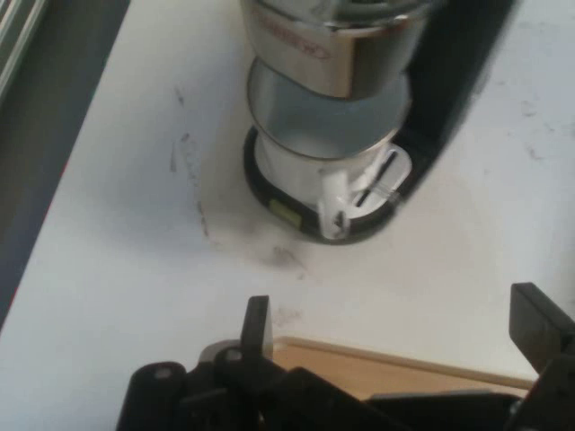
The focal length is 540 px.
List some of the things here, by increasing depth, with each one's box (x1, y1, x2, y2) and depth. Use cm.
- silver black coffee maker: [241, 0, 515, 243], 31.9 cm
- wooden tray: [274, 337, 532, 399], 33.1 cm
- white mug: [248, 59, 409, 240], 36.8 cm

